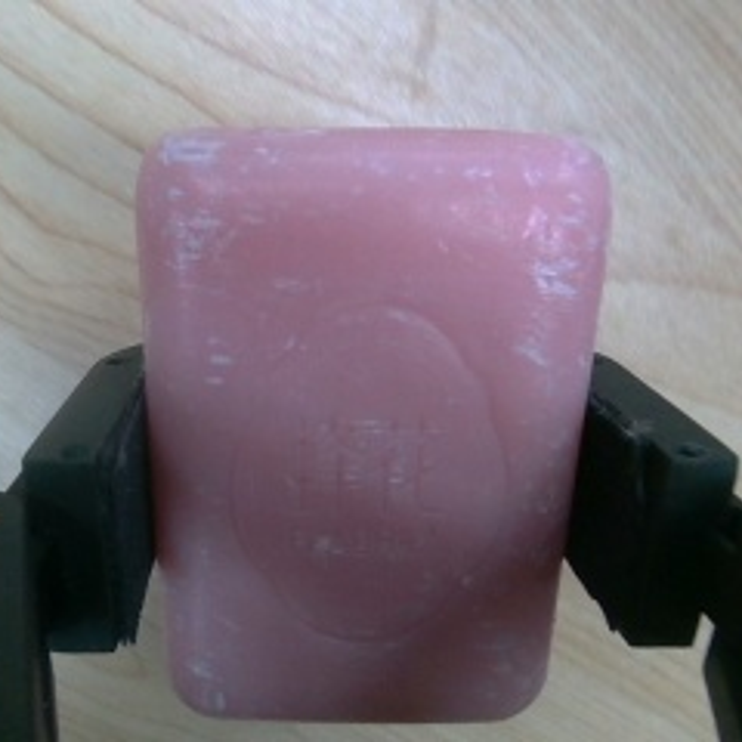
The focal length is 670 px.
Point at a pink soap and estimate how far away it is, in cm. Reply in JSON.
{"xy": [372, 261], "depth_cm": 6.4}
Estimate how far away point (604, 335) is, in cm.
12.0
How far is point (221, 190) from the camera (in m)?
0.063
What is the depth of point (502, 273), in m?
0.064
